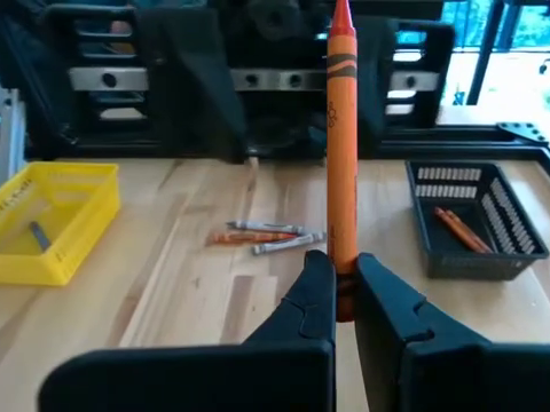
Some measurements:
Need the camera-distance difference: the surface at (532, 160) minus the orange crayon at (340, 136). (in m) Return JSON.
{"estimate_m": 0.412}

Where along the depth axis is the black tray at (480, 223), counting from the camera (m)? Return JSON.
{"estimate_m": 0.417}

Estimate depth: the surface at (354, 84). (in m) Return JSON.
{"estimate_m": 0.100}

